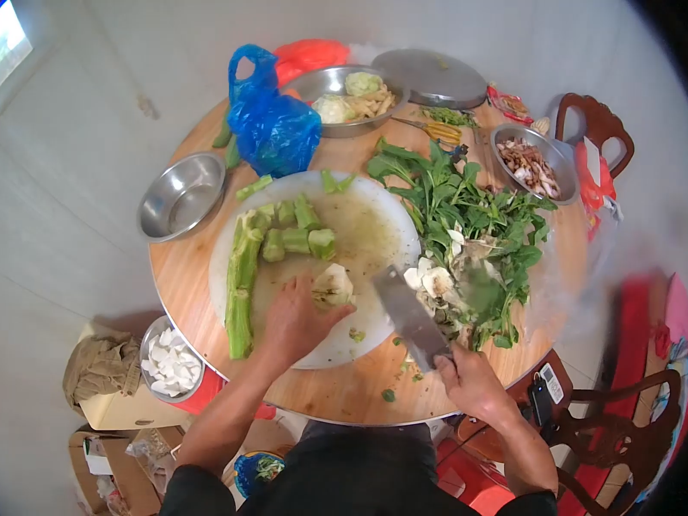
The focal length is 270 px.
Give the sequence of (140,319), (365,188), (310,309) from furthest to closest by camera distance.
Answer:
(140,319) > (365,188) > (310,309)

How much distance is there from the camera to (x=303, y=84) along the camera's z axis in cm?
64.7

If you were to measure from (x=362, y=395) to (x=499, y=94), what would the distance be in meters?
1.050

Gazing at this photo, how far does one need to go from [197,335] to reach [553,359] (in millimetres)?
1035

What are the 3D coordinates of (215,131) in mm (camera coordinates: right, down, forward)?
(-418, -429, 737)

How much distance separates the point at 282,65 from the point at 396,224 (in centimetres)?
79.2

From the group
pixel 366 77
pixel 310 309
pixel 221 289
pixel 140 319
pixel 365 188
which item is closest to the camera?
pixel 310 309

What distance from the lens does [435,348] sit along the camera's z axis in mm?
364

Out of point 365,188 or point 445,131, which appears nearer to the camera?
point 365,188

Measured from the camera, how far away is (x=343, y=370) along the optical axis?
0.433m

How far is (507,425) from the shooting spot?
0.777ft

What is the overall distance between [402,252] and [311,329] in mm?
238

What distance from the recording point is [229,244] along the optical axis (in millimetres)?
512

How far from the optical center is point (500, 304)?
43.9 centimetres

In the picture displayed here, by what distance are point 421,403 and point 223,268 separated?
1.475 ft

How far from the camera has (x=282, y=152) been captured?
519 millimetres

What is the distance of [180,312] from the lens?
492 millimetres

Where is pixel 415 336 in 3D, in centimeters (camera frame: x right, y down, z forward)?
(11.1, 11.8, 38.5)

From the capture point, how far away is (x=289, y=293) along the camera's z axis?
36.3 cm

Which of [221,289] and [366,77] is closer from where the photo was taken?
[221,289]

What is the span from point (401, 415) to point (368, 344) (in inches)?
5.66

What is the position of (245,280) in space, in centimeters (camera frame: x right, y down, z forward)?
(-17.2, 3.9, 43.9)

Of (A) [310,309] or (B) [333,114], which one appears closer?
(A) [310,309]
